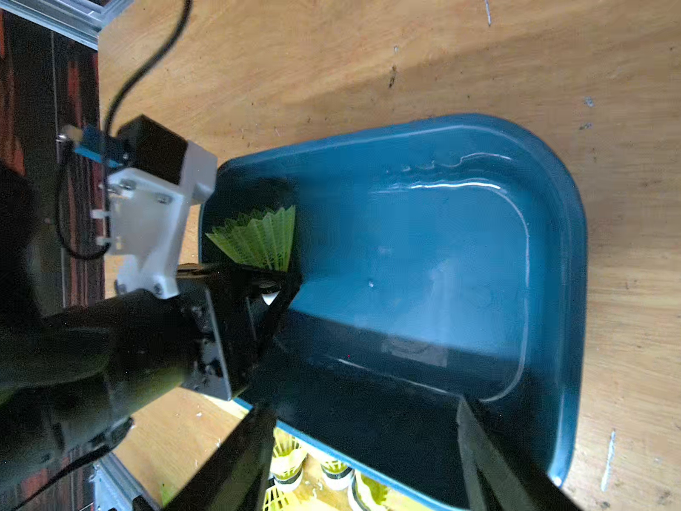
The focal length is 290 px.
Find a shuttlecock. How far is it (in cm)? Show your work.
Pixel: (253, 238)
Edges: (212, 232), (292, 238)
Size in the image = sqrt((292 - 212)^2 + (238 - 232)^2) = 80 px
Actual size ≈ 5.9 cm
Depth = focal length * actual size / size in the image = 290 * 5.9 / 80 = 21.4 cm
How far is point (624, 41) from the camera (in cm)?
13.6
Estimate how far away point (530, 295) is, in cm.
15.7
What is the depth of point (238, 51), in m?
0.289
